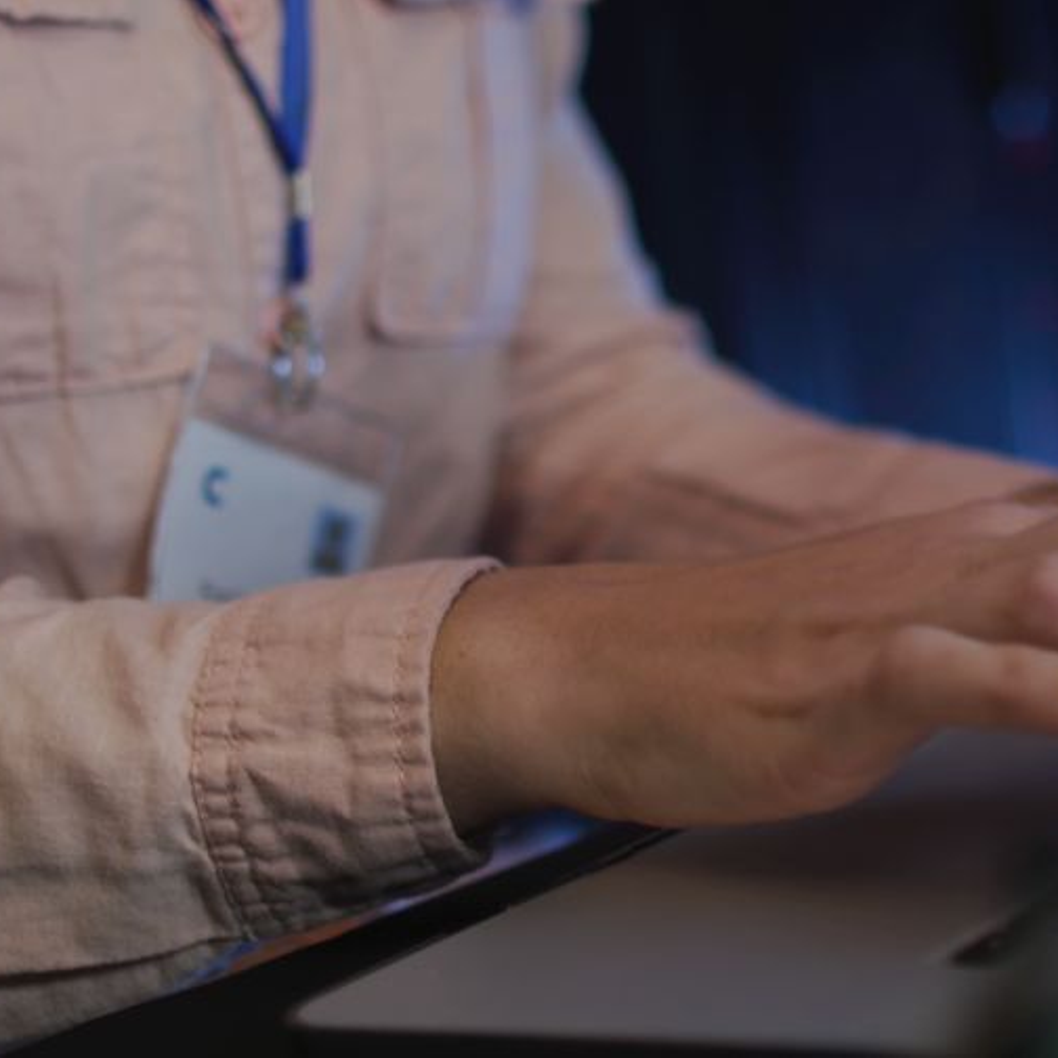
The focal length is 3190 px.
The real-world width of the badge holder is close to 2.9 in.
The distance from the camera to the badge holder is 33.4 in.
